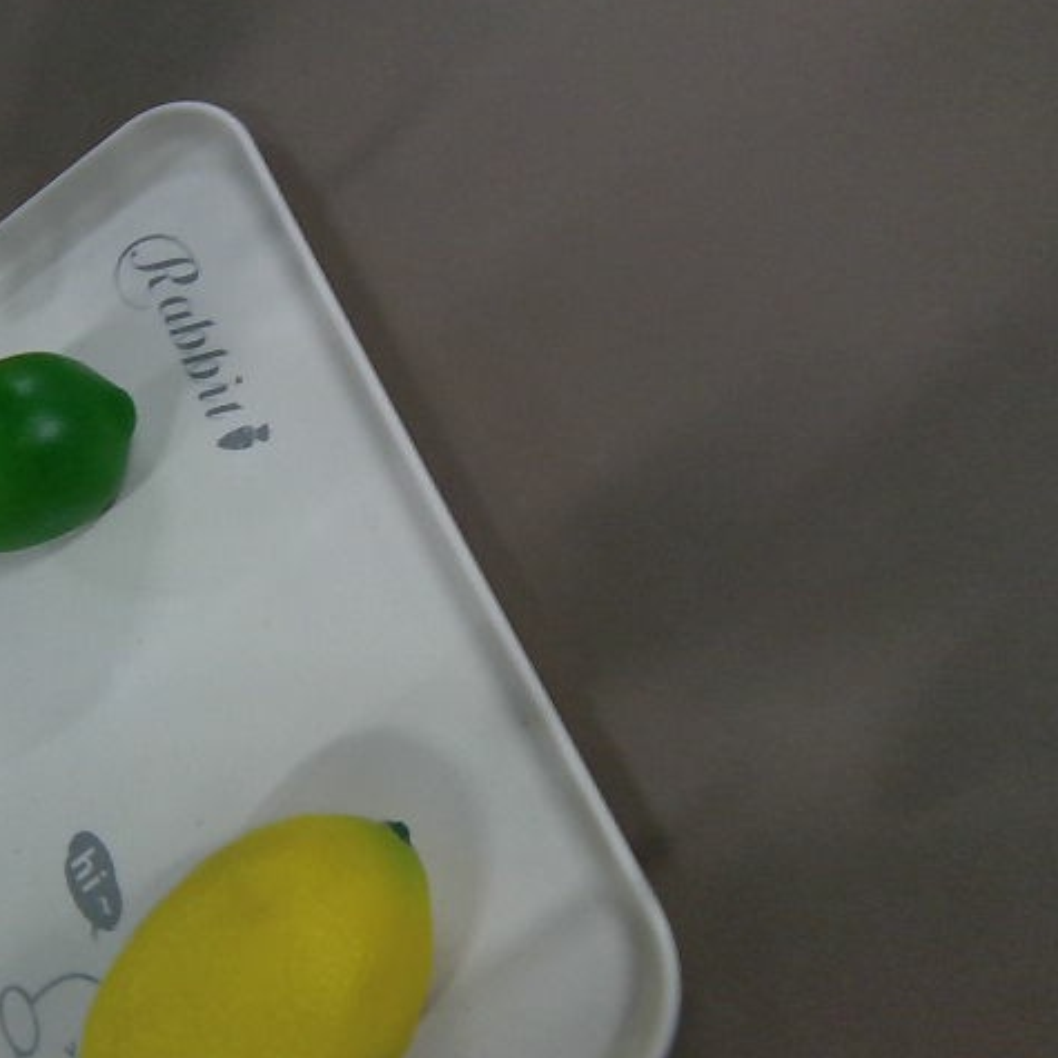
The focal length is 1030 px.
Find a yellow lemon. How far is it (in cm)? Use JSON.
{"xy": [263, 952], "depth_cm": 21.6}
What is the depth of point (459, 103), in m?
0.301
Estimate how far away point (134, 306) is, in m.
0.330
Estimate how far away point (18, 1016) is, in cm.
29.2
